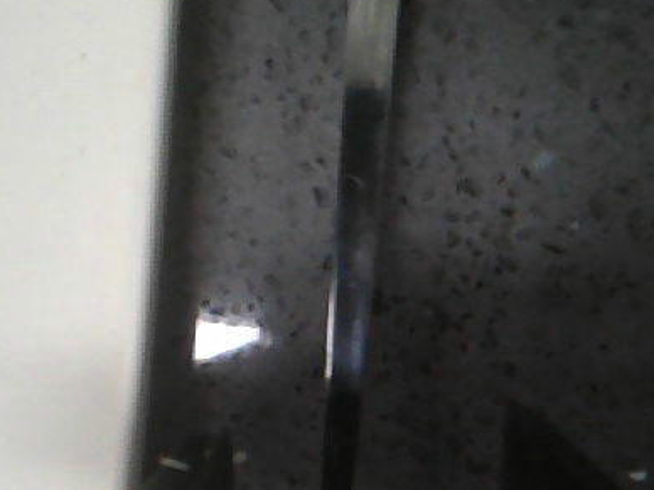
the point at (445, 61) camera distance: 137 mm
the point at (96, 263) camera depth: 144 mm
the point at (258, 290) distance from viewpoint: 143 mm
